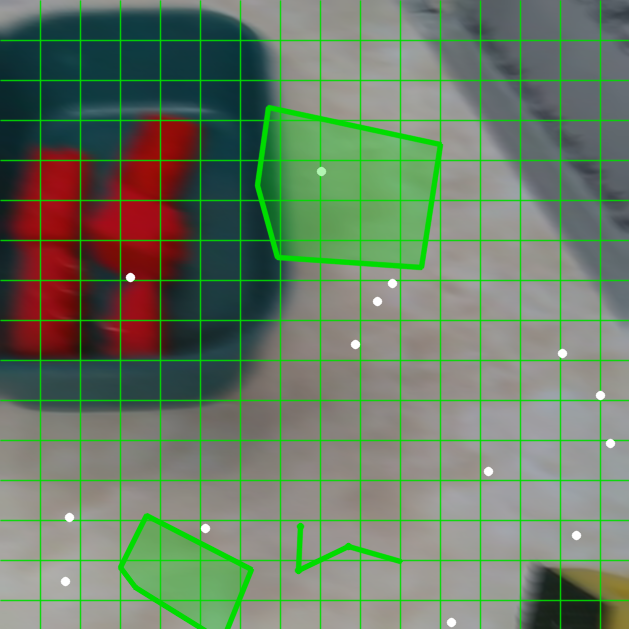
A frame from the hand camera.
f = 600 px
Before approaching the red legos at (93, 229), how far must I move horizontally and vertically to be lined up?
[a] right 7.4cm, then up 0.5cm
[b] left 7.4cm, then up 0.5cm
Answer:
b
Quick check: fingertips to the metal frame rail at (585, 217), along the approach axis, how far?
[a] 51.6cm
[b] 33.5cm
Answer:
b
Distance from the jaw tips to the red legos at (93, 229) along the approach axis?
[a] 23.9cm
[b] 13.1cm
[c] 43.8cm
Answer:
a
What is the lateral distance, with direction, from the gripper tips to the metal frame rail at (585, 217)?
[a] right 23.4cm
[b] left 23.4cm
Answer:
a
